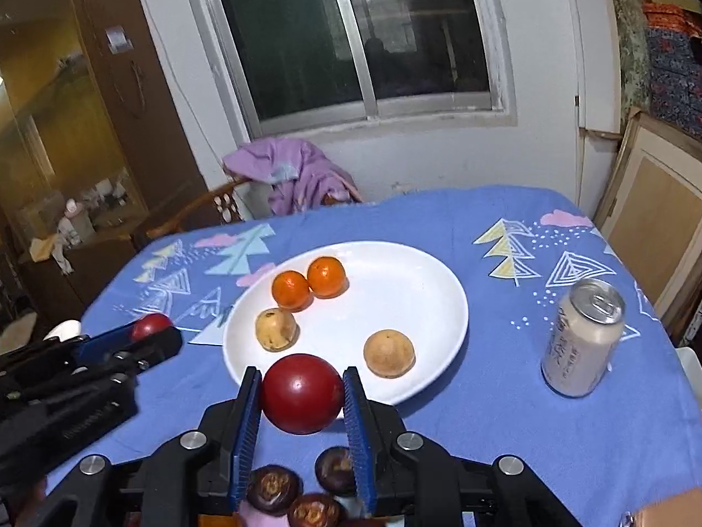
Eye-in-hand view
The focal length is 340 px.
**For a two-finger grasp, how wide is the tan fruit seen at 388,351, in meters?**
0.044 m

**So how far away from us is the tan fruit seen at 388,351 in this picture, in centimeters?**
28.7 cm

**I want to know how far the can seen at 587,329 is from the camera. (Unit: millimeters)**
186 mm

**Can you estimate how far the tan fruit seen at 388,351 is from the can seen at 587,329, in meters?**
0.172 m

